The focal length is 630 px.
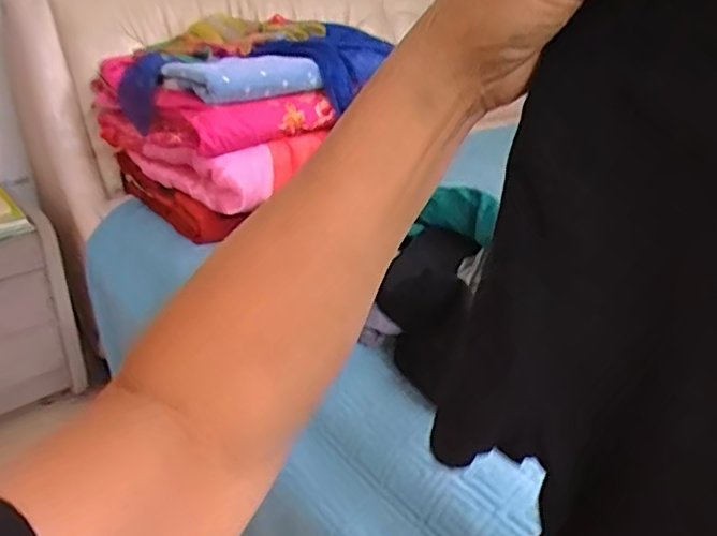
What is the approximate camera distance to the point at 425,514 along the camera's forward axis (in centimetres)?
66.1

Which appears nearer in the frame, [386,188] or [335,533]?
[386,188]

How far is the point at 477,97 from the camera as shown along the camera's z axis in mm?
290

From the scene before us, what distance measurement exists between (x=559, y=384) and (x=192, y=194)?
3.167 feet

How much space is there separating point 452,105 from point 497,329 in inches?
4.48

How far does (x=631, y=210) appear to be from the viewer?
0.982ft

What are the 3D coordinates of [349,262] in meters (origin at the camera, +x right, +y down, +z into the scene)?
(-0.004, -0.003, 0.300)

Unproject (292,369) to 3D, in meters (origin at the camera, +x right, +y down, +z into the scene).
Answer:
(-0.033, 0.051, 0.314)

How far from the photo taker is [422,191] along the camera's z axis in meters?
0.305

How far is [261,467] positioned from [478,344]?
12.6 centimetres

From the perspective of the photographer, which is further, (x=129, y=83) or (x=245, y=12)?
(x=245, y=12)

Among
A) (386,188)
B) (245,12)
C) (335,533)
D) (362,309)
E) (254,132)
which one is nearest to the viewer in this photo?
(386,188)

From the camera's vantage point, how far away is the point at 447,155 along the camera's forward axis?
30.5 centimetres

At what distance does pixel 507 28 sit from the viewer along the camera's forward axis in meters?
0.260

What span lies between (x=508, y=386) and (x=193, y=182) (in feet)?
3.034

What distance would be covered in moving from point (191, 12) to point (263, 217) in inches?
59.07

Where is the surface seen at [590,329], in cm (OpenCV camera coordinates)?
(11.7, 3.1, 31.6)

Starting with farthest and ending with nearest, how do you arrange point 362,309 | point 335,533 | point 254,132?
1. point 254,132
2. point 335,533
3. point 362,309

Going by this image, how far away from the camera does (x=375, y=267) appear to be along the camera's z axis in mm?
309

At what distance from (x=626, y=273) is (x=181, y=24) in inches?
60.73

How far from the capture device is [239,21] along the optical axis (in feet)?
4.788

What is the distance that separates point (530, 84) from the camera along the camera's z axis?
0.967ft
